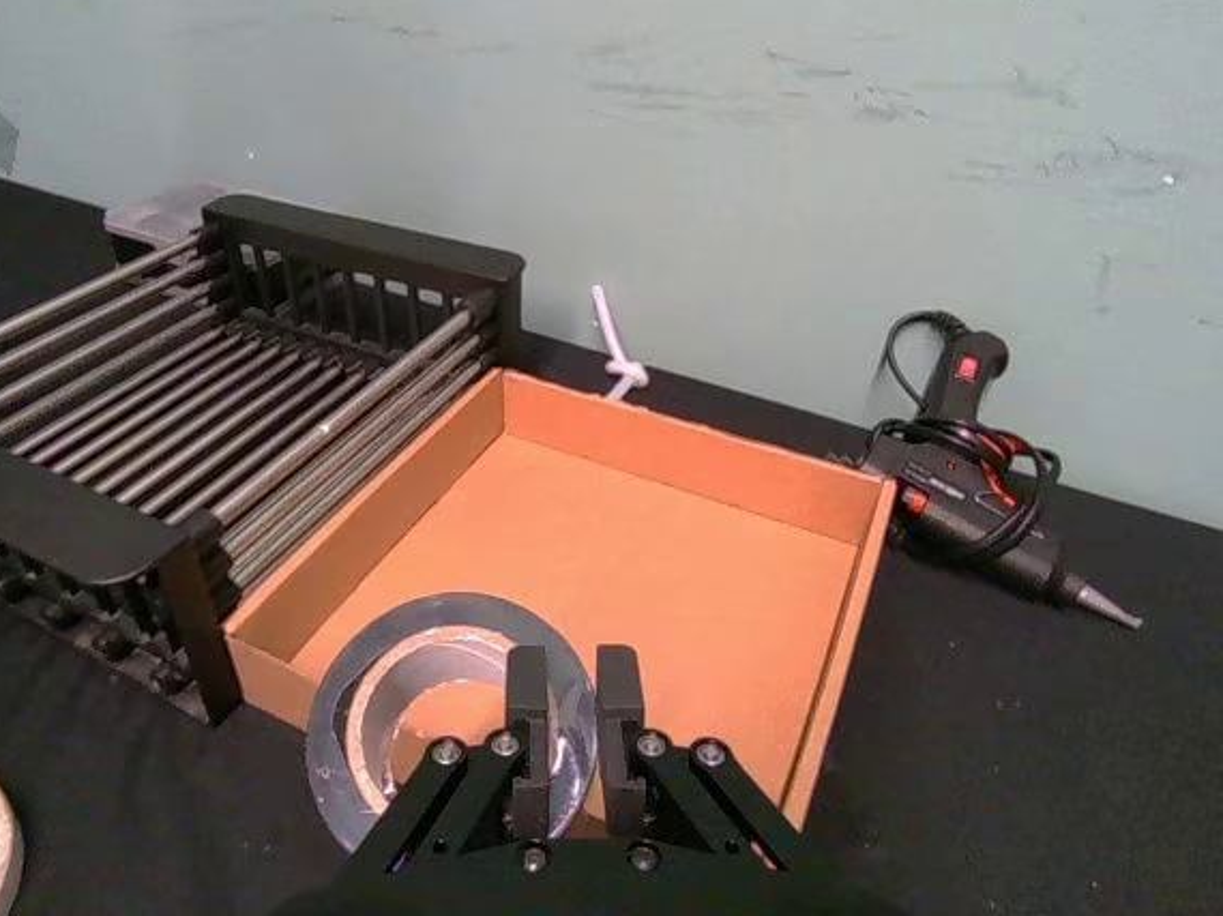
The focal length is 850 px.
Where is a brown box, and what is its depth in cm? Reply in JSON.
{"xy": [696, 545], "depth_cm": 39.0}
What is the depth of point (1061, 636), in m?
0.34
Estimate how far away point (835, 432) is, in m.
0.46
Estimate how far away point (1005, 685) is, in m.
0.33
